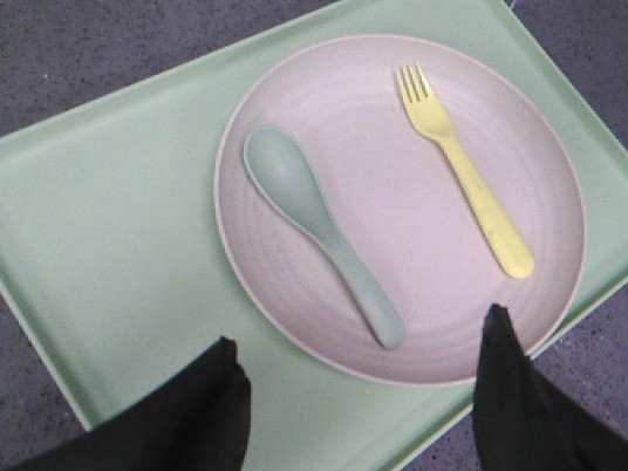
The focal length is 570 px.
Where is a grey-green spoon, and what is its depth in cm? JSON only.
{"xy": [277, 164], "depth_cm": 33.4}
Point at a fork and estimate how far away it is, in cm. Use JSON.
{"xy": [428, 116], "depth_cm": 38.6}
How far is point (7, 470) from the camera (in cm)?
7.0
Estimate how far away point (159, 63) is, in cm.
35.7
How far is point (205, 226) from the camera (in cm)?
33.0
